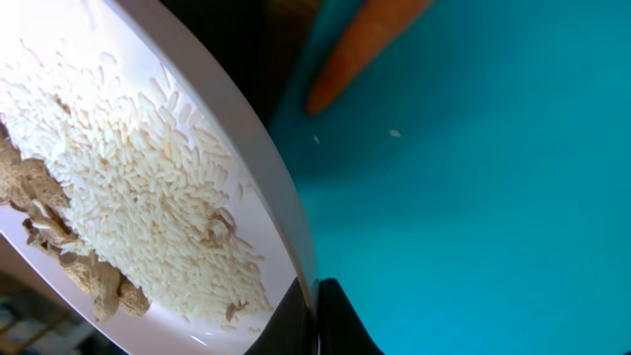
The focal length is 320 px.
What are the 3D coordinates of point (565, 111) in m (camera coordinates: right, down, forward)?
(0.122, -0.033, 0.155)

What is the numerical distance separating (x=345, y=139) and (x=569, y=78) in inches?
4.45

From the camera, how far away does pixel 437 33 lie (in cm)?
15.7

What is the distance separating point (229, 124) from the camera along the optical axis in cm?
6.8

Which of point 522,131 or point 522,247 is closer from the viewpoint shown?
point 522,131

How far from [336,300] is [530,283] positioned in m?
0.18

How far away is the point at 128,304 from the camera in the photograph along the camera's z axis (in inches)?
5.72

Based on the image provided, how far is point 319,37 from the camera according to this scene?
172mm

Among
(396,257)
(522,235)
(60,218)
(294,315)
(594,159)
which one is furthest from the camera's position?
(396,257)

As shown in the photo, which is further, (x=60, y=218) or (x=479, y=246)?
(x=479, y=246)

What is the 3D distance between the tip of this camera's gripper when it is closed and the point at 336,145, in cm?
11.4

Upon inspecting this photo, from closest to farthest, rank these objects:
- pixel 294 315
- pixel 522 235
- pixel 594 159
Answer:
pixel 294 315 → pixel 594 159 → pixel 522 235

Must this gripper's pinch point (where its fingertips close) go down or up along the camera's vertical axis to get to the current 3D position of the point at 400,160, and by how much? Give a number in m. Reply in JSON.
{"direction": "up", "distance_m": 0.044}

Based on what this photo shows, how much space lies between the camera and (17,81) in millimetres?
107

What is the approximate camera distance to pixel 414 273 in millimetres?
217

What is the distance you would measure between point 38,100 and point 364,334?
0.13 metres

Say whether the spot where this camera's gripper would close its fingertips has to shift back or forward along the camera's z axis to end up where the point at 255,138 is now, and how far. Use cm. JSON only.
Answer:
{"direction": "back", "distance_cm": 2.2}

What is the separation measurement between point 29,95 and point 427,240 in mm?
206

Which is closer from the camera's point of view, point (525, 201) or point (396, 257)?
point (525, 201)

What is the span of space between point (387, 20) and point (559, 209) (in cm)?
13.8

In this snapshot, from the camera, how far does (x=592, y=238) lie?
176 millimetres

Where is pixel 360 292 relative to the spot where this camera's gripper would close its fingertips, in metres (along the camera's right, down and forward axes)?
(0.033, 0.050, 0.141)

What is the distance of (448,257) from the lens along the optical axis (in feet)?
0.67

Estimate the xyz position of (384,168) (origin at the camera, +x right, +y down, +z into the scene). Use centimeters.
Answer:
(4.1, -0.6, 19.3)

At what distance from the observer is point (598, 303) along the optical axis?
0.19m

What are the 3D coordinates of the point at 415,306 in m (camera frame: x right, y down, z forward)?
(0.071, 0.091, 0.228)

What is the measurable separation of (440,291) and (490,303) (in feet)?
0.10
